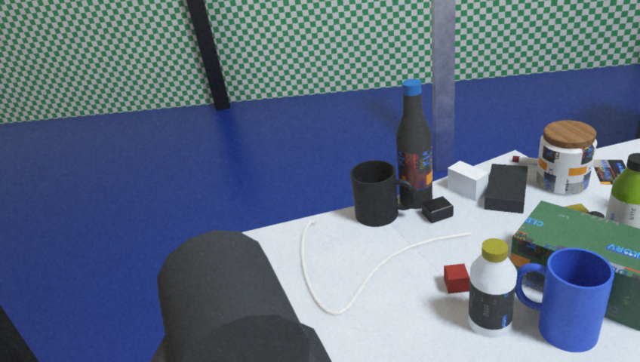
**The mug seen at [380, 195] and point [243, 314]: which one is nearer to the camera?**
point [243, 314]

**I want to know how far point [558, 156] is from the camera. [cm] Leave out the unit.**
83.1

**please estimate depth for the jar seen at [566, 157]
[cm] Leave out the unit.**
82.5

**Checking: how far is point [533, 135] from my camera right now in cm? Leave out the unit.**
271.0

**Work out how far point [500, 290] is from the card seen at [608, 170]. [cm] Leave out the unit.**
47.5

